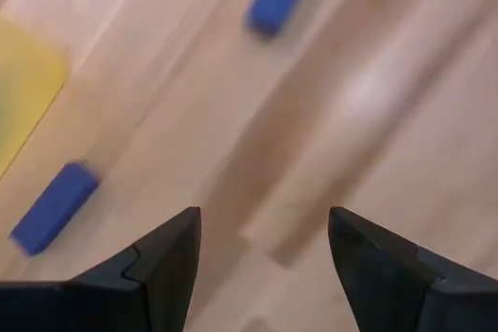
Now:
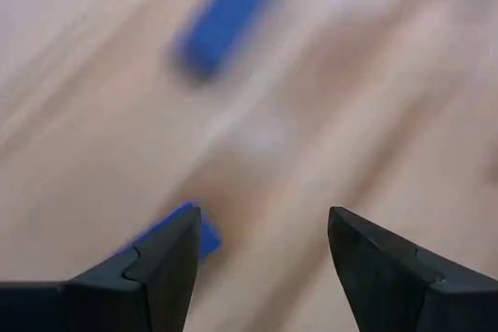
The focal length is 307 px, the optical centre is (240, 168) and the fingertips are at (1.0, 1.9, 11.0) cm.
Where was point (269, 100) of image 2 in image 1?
[314, 50]
